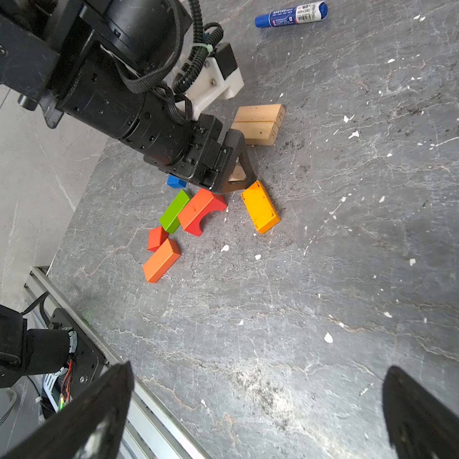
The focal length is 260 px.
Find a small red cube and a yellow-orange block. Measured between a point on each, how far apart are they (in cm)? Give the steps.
Small red cube: at (158, 235), depth ≈ 39.0 cm
Yellow-orange block: at (255, 198), depth ≈ 31.3 cm
Gap in the image plane ≈ 15.3 cm
Depth gap = 39.0 − 31.3 = 7.7 cm
Total distance = √(gap in the image plane² + depth gap²) = √(15.3² + 7.7²) = 17.1 cm
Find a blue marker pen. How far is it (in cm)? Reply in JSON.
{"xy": [263, 20], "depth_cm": 41.3}
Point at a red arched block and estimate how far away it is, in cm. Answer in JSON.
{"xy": [204, 203], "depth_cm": 33.6}
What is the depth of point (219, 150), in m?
0.272
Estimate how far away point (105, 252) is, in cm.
48.3
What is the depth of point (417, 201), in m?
0.232
